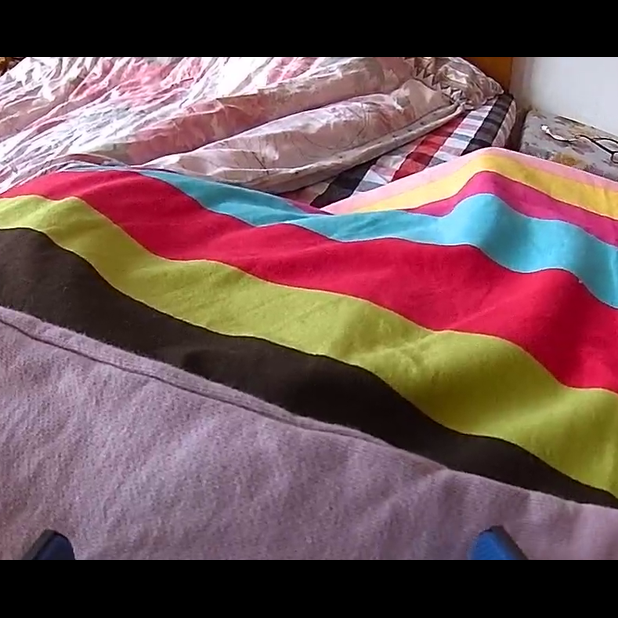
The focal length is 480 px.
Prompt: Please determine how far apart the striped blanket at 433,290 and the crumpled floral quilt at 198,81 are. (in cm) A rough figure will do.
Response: 107 centimeters

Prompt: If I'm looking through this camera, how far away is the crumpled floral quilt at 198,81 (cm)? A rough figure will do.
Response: 107 centimeters

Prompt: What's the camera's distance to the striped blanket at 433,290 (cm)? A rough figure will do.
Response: 20 centimeters

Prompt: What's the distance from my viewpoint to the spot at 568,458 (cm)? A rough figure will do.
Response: 14 centimeters

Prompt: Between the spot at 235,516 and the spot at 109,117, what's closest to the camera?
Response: The spot at 235,516

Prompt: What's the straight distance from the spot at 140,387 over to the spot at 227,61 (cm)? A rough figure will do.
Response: 115 centimeters

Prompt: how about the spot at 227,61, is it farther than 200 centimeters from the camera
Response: No

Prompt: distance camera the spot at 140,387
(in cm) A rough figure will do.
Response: 13 centimeters

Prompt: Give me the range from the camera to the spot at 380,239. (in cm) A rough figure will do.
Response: 24 centimeters

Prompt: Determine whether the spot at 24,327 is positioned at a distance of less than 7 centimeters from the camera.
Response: No

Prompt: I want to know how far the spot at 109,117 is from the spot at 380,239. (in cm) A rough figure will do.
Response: 94 centimeters

